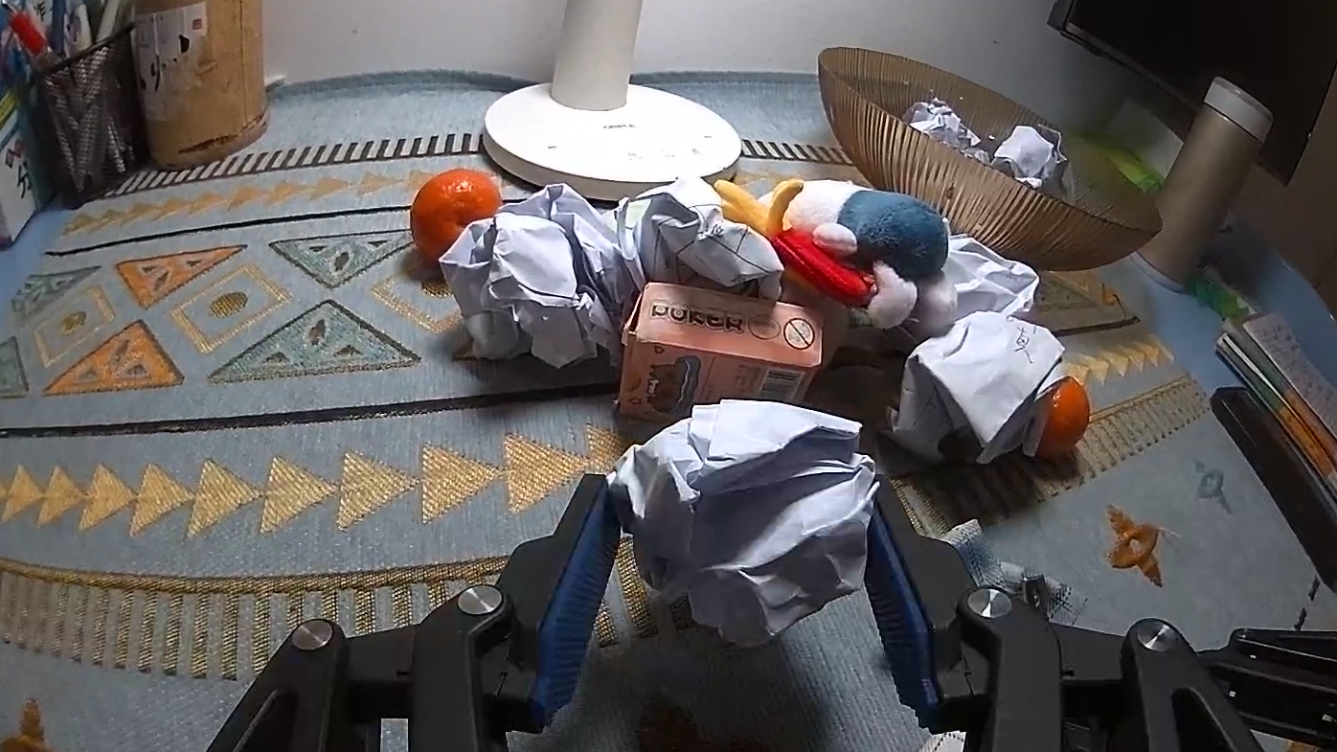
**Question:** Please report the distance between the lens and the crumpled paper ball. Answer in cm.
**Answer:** 10.0 centimetres

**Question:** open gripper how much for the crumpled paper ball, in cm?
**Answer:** 4.8 centimetres

